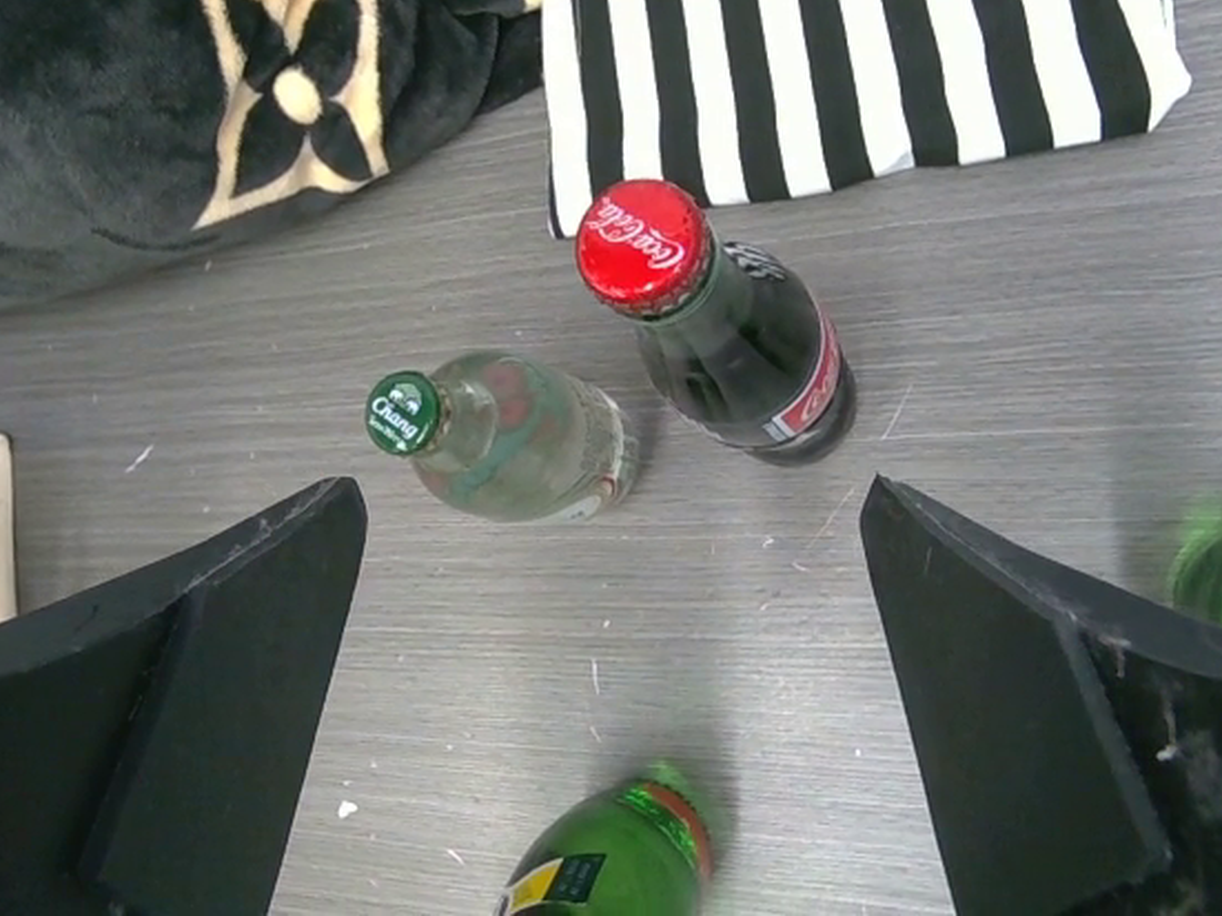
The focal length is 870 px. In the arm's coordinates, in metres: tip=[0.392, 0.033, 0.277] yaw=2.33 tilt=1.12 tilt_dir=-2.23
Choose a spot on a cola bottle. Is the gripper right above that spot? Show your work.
Cola bottle: pixel (739, 349)
Spot straight below the gripper: (793, 552)
Offset right in the image: about 0.012 m (measured in the arm's xy plane; from this camera angle, the point appears left of the landing spot)
Offset up in the image: about 0.043 m
Image right, in the arm's axes = (cos(yaw), sin(yaw)) = (cos(2.33), sin(2.33)) = (-0.688, 0.725)
Image up, in the arm's axes = (-sin(yaw), cos(yaw)) = (-0.725, -0.688)
Move = offset right * image right + offset up * image up = 0.012 * (-0.688, 0.725) + 0.043 * (-0.725, -0.688) = (-0.039, -0.021) m
Goal = tip + move = (0.392, 0.033) + (-0.039, -0.021) = (0.353, 0.012) m
Length of the move = sqrt((-0.039)^2 + (-0.021)^2) = 0.044 m
Lined up (within 0.02 m)? 0.044 >= 0.02, so no
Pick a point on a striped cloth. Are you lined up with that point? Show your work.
Striped cloth: pixel (779, 23)
Spot straight below the gripper: (793, 552)
Offset right in the image: about 0.008 m
Offset up in the image: about 0.251 m
Image right, in the arm's axes = (cos(yaw), sin(yaw)) = (cos(2.33), sin(2.33)) = (-0.688, 0.725)
Image up, in the arm's axes = (-sin(yaw), cos(yaw)) = (-0.725, -0.688)
Move = offset right * image right + offset up * image up = 0.008 * (-0.688, 0.725) + 0.251 * (-0.725, -0.688) = (-0.187, -0.167) m
Goal = tip + move = (0.392, 0.033) + (-0.187, -0.167) = (0.205, -0.134) m
Length of the move = sqrt((-0.187)^2 + (-0.167)^2) = 0.251 m
Lined up (within 0.02 m)? 0.251 >= 0.02, so no
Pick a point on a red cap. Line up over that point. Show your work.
Red cap: pixel (642, 240)
Spot straight below the gripper: (793, 552)
Offset right in the image: about 0.003 m
Offset up in the image: about 0.051 m
Image right, in the arm's axes = (cos(yaw), sin(yaw)) = (cos(2.33), sin(2.33)) = (-0.688, 0.725)
Image up, in the arm's axes = (-sin(yaw), cos(yaw)) = (-0.725, -0.688)
Move = offset right * image right + offset up * image up = 0.003 * (-0.688, 0.725) + 0.051 * (-0.725, -0.688) = (-0.039, -0.033) m
Goal = tip + move = (0.392, 0.033) + (-0.039, -0.033) = (0.353, 0.000) m
Length of the move = sqrt((-0.039)^2 + (-0.033)^2) = 0.051 m
Lined up before the move (within 0.02 m)? 0.051 >= 0.02, so no
